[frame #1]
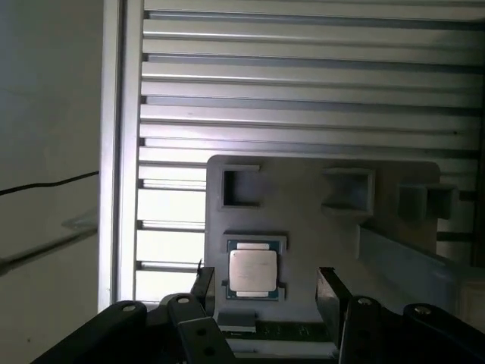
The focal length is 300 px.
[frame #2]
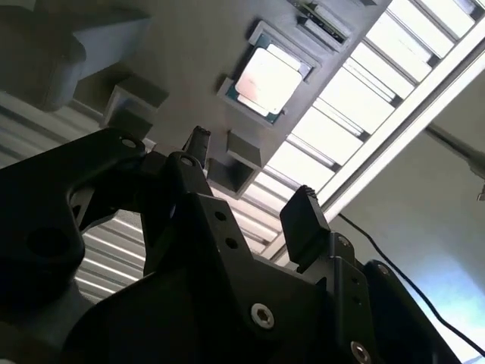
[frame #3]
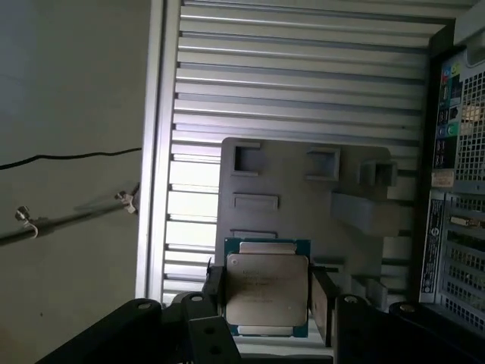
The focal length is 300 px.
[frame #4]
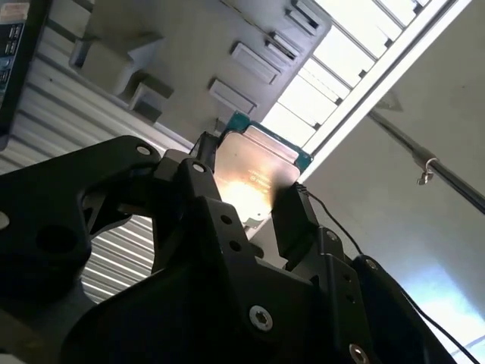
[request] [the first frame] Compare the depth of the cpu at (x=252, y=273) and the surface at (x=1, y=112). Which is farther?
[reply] The surface at (x=1, y=112)
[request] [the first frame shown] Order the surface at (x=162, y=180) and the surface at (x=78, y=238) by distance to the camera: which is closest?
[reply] The surface at (x=162, y=180)
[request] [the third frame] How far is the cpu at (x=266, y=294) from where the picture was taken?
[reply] 0.156 meters
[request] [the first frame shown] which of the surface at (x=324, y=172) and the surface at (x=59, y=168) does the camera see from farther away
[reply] The surface at (x=59, y=168)
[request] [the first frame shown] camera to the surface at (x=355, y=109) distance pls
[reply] 0.281 meters
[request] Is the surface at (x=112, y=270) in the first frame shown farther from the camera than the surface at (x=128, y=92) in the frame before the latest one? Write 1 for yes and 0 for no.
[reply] 0
